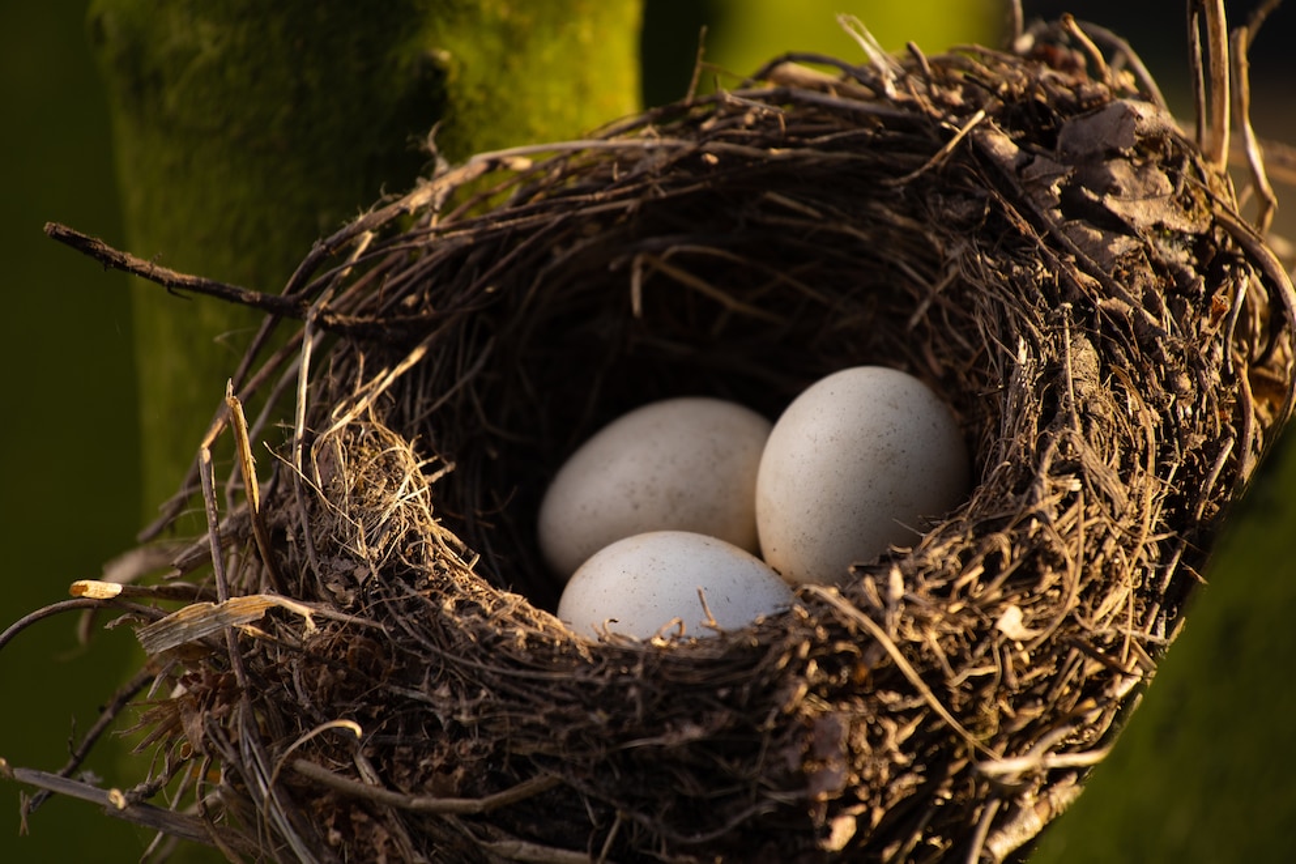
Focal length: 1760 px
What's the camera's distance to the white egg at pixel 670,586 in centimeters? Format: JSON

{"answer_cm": 21.4}

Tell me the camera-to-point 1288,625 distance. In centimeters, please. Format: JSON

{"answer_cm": 15.5}

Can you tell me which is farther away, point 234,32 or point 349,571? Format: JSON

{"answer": "point 234,32"}

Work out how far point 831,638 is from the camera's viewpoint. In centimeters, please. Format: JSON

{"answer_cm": 18.6}

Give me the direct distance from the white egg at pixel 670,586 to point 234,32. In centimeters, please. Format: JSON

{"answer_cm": 10.9}

